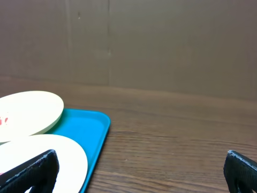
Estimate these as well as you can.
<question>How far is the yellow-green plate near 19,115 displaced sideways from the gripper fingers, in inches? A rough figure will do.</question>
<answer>12 in left.</answer>
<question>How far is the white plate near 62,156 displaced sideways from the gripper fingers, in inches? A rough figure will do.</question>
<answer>6 in left.</answer>
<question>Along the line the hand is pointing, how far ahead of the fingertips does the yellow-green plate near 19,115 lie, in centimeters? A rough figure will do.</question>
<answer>29 cm.</answer>
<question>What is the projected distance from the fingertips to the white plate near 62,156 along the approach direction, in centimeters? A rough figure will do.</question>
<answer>16 cm.</answer>
